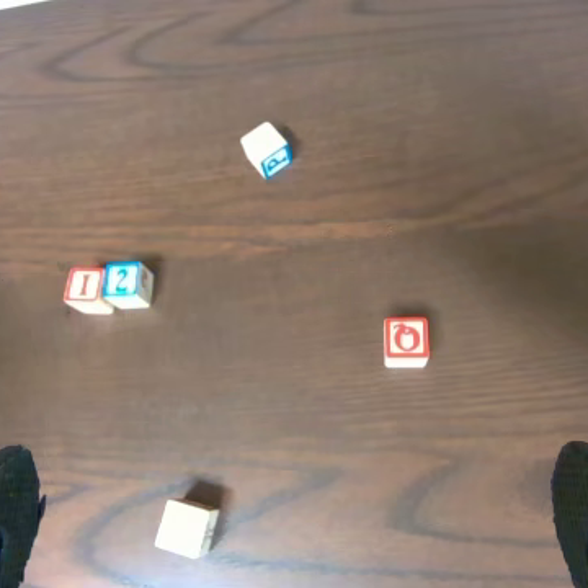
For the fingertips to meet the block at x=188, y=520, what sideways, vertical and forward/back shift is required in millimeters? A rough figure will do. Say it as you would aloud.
Sixty-eight millimetres to the left, two hundred seventeen millimetres down, one hundred eighty-eight millimetres forward

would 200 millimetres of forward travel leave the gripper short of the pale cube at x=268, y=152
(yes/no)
Yes

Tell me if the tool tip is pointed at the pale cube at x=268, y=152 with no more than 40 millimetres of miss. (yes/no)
Yes

